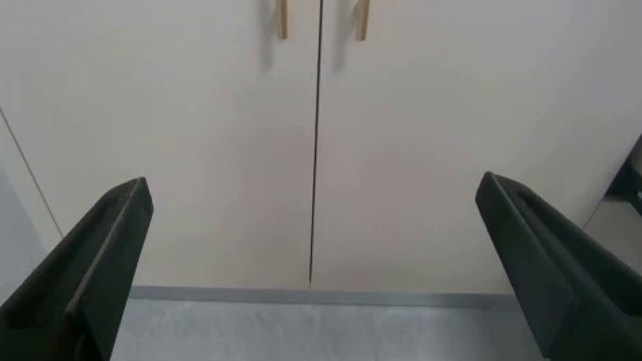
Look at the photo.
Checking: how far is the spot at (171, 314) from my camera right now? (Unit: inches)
around 32.5 inches
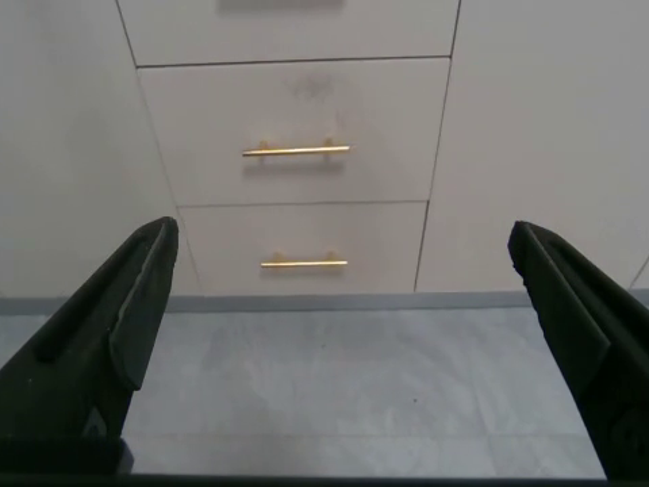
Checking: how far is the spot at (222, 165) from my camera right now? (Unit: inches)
around 26.6 inches
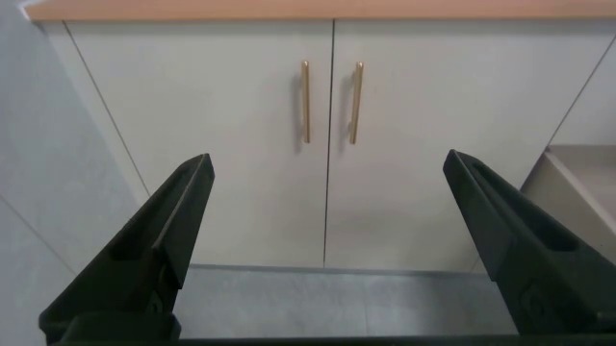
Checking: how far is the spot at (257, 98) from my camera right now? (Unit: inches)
around 20.9 inches
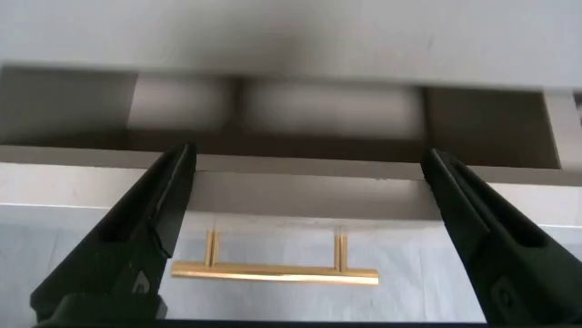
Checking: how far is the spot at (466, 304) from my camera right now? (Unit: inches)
around 24.7 inches
